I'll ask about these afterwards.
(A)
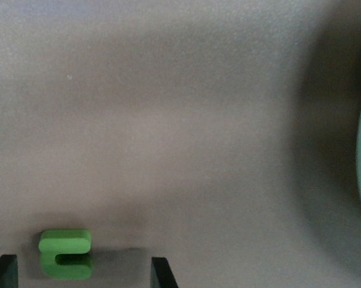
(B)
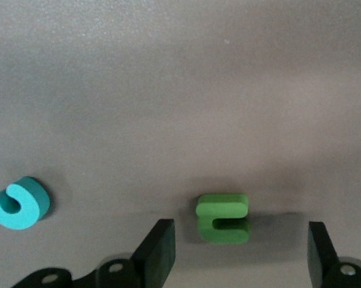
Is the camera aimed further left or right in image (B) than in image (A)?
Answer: left
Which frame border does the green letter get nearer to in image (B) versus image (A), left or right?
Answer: right
